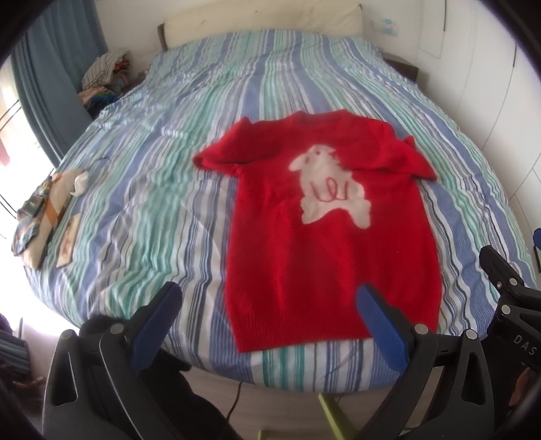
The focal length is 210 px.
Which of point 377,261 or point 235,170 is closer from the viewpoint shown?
point 377,261

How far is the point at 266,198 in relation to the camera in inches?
13.21

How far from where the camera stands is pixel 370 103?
0.51m

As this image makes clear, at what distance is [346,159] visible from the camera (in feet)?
1.20

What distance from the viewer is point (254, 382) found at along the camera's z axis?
208 millimetres

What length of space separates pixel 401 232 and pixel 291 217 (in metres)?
0.18

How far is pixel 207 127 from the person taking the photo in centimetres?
49.5

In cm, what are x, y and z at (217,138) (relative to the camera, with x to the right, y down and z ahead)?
(-11.6, -19.7, 45.1)

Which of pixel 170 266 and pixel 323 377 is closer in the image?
pixel 323 377

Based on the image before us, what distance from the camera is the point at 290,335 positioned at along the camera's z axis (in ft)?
0.71

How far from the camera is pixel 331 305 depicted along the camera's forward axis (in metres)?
0.23

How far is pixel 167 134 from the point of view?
51.3 centimetres

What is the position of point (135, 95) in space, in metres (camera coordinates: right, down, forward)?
(-0.785, -0.759, 0.885)

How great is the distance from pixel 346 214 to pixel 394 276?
0.12m

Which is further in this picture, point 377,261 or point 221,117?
point 221,117

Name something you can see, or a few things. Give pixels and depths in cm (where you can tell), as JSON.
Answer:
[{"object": "blue curtain", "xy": [44, 78]}, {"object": "red sweater", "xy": [324, 244], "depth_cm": 28.2}, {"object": "bed", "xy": [162, 189], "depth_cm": 37.9}]

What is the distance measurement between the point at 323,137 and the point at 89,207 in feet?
1.94

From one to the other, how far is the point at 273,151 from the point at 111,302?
38.9 centimetres
